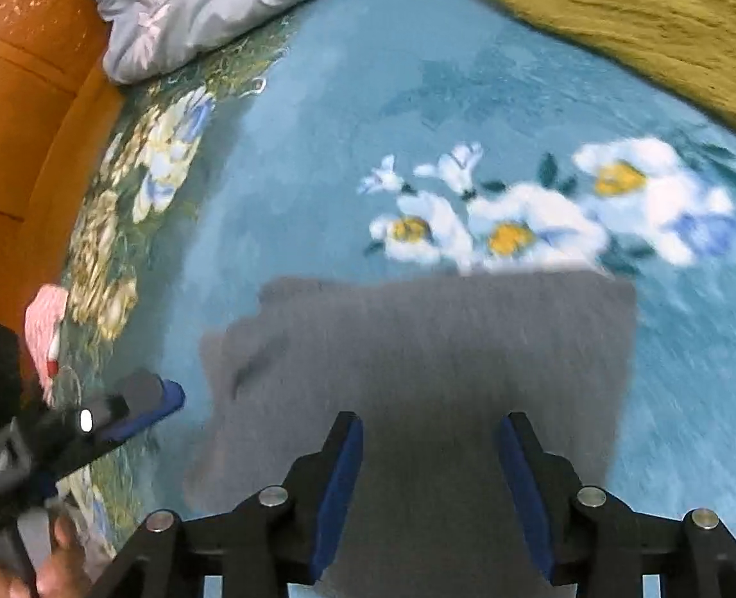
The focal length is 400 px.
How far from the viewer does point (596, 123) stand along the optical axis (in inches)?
7.56

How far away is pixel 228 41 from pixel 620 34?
0.52 m

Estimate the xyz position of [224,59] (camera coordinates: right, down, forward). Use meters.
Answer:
(-0.217, -0.339, 0.462)

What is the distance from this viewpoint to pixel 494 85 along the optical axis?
234 mm

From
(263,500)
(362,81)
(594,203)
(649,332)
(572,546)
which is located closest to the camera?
(572,546)

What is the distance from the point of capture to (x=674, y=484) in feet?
0.43

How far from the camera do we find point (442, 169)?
9.52 inches

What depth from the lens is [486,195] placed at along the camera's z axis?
0.727 feet

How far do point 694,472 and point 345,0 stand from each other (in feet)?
1.70

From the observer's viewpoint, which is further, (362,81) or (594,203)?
(362,81)

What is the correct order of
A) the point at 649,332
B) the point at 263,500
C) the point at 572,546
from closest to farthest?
the point at 572,546
the point at 263,500
the point at 649,332

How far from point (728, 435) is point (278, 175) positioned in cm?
36.6

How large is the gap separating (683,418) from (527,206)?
14.3 cm

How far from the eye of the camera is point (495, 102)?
231mm

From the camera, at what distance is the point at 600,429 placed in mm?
154

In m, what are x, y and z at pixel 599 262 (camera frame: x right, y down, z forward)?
(0.119, -0.020, 0.178)

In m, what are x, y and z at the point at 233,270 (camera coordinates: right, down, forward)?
(-0.120, -0.026, 0.335)

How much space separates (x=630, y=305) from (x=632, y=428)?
0.06 m

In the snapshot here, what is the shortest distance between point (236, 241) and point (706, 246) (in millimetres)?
350

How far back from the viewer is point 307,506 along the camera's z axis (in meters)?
0.08

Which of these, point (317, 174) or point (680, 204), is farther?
point (317, 174)

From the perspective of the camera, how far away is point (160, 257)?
41.3 cm

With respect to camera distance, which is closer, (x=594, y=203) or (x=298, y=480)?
(x=298, y=480)
